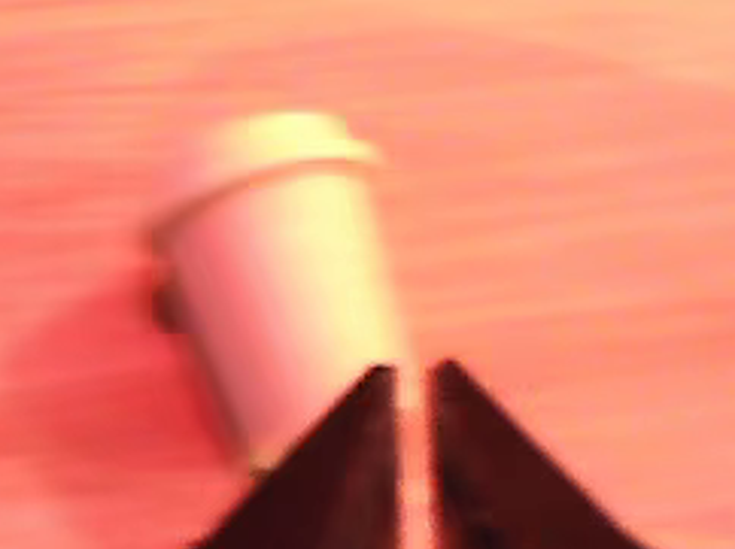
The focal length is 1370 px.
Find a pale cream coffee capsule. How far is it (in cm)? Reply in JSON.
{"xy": [262, 229], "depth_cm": 18.9}
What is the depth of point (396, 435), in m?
0.11
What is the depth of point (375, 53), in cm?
24.7
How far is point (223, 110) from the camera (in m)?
0.23
